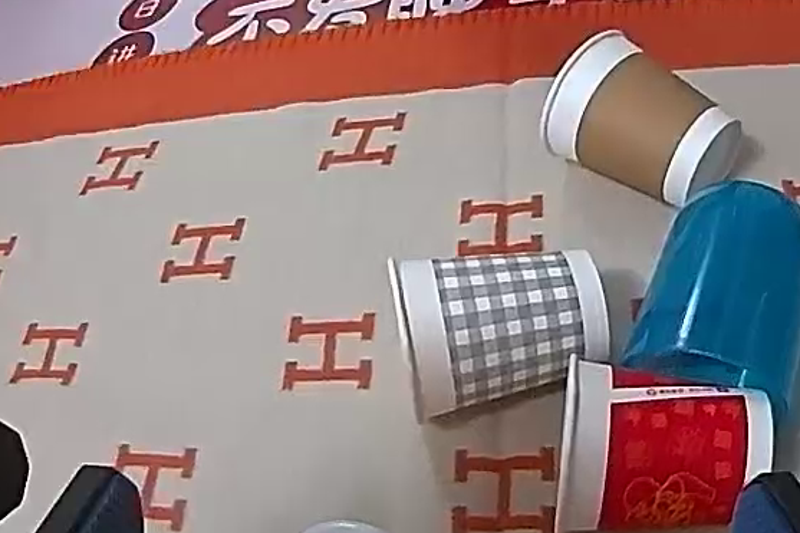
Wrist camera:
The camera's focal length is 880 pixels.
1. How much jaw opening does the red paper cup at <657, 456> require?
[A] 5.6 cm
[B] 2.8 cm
[A] 5.6 cm
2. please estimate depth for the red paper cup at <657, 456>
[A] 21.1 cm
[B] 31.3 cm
[B] 31.3 cm
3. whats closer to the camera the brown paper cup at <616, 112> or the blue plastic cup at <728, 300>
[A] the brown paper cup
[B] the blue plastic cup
[B] the blue plastic cup
